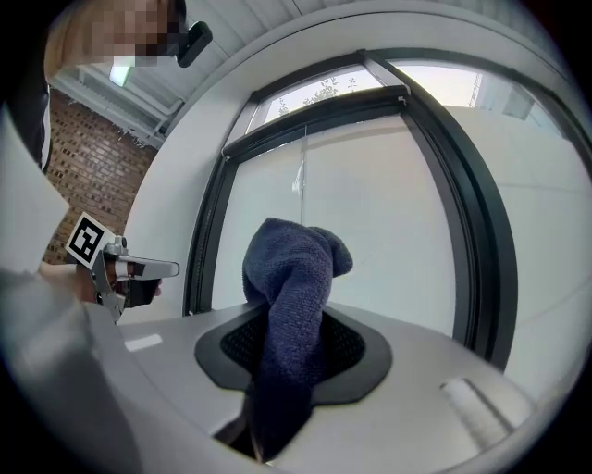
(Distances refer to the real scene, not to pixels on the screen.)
| the spot at (314, 354) ↔ the spot at (389, 230) distance | 0.325 m |
| pixel of the cloth | (289, 278) |
